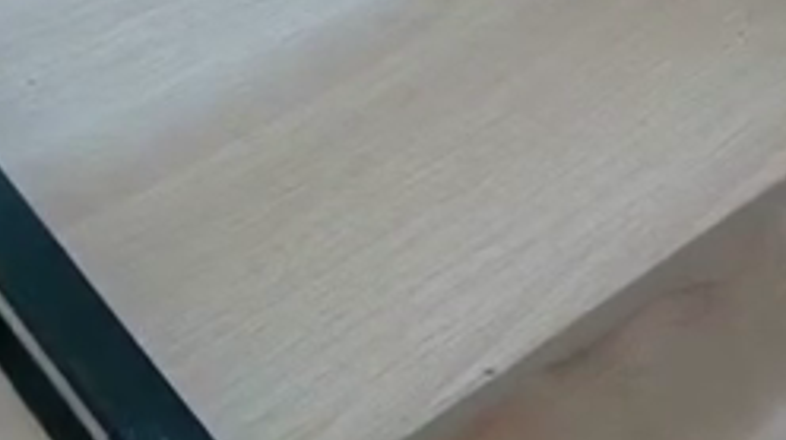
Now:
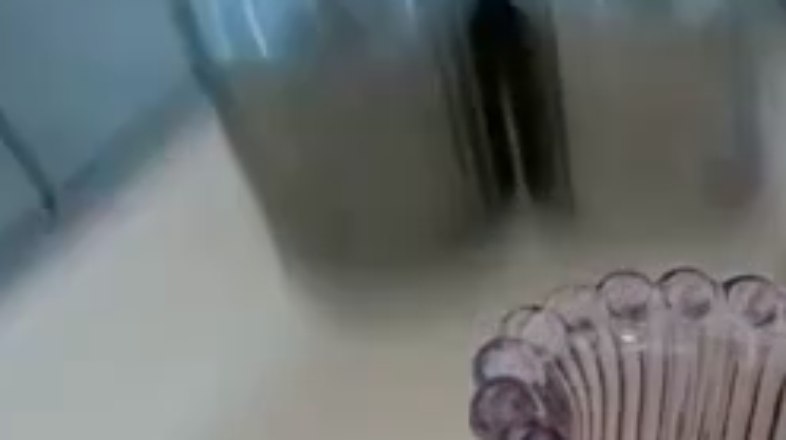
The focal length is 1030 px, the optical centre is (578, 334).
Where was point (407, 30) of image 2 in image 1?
out of view
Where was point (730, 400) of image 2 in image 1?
out of view
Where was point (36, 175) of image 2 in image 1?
out of view
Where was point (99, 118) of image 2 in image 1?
out of view
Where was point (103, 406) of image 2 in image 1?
out of view
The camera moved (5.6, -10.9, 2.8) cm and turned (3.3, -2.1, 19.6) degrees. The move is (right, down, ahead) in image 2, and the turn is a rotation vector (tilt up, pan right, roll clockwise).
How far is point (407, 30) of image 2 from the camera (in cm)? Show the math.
Same point in image 1: out of view, so can't triangulate
Depth: about 22.6 cm
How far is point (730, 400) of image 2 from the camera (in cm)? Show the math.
Same point in image 1: out of view, so can't triangulate
Depth: about 9.9 cm
